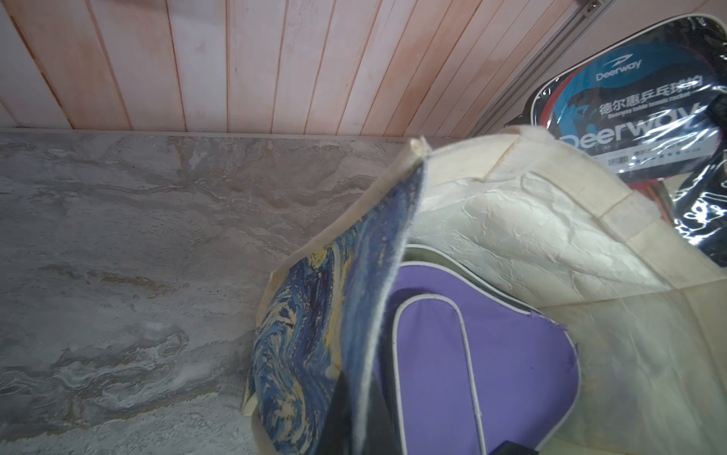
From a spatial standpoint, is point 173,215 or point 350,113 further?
point 350,113

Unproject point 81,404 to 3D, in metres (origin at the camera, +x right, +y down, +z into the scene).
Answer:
(-0.254, 0.148, 0.234)

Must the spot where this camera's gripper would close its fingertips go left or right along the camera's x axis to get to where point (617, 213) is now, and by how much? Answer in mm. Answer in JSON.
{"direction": "right", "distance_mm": 174}

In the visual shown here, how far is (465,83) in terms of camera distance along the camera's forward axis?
1.965 ft

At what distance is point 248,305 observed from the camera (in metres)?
0.32

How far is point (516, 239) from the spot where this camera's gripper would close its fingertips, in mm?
180

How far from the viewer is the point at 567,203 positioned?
17.1cm

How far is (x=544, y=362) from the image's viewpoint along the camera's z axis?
250 mm

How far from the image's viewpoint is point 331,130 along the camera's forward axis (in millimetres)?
546

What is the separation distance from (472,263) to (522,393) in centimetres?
11.8

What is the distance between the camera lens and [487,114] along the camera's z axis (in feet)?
2.40

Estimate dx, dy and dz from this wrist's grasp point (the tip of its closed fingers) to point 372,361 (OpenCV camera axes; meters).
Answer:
(0.005, -0.012, -0.014)

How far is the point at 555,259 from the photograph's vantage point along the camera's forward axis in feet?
0.71

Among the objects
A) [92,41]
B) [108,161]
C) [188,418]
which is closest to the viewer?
[188,418]

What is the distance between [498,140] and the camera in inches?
5.21

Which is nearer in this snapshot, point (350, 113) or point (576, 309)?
point (576, 309)

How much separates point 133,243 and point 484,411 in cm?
40.8

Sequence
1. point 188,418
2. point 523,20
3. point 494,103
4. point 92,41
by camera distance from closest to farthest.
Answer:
point 188,418 < point 92,41 < point 523,20 < point 494,103

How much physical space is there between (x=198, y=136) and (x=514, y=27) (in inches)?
25.15

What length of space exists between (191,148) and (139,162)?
68 mm

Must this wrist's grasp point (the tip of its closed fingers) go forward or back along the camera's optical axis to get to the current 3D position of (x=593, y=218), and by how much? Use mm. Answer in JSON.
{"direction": "forward", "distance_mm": 79}

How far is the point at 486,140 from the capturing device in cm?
13.0

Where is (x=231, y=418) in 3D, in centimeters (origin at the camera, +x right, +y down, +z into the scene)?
(-13.2, 18.3, 26.8)

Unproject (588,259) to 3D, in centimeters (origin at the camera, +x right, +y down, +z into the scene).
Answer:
(18.6, 2.0, 20.4)

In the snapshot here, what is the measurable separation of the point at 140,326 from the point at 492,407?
0.36 meters

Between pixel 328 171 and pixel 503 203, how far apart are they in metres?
0.34

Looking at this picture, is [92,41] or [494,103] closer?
[92,41]
